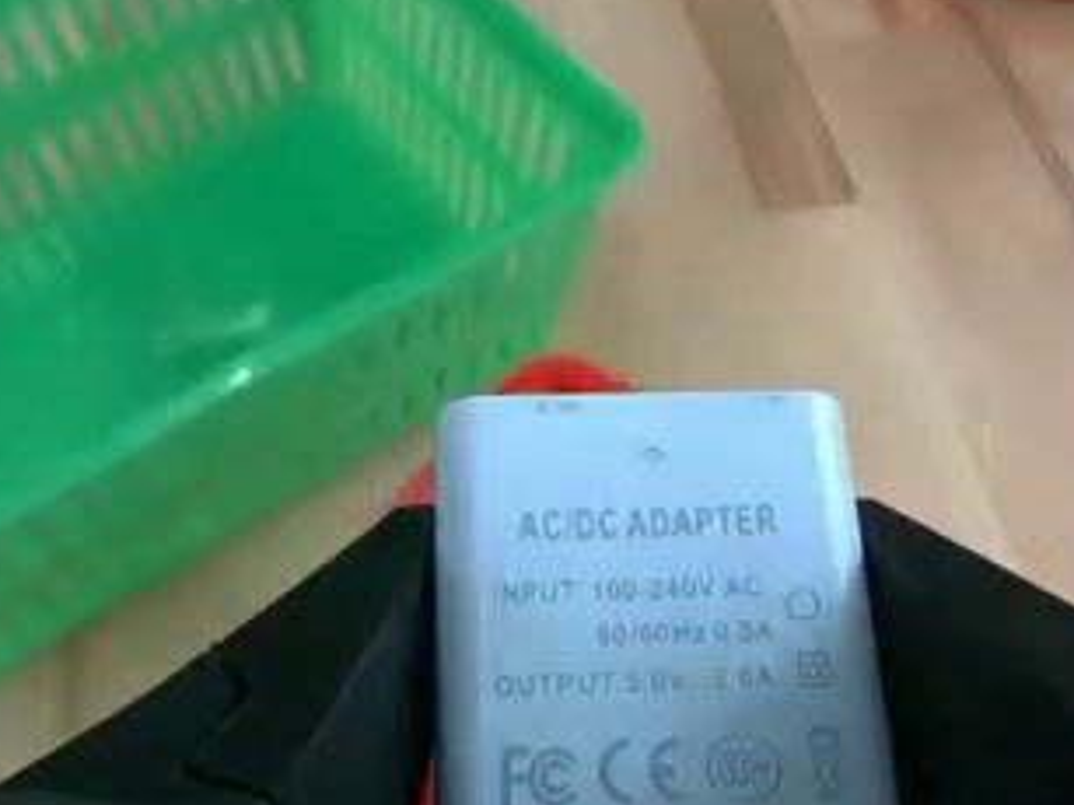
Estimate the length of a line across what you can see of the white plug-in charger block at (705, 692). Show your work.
Actual size ≈ 3.4 cm
Edges: (443, 709), (876, 682)
Apparent size = sqrt((876 - 443)^2 + (709 - 682)^2) = 434 px
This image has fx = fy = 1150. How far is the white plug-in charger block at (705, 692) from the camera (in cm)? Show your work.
Depth = focal length * actual size / apparent size = 1150 * 3.4 / 434 = 9.0 cm
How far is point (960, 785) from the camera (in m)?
0.08
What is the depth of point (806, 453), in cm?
9.7
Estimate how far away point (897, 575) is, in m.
0.09
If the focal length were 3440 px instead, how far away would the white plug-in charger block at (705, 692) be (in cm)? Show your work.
Depth = focal length * actual size / apparent size = 3440 * 3.4 / 434 = 26.9 cm
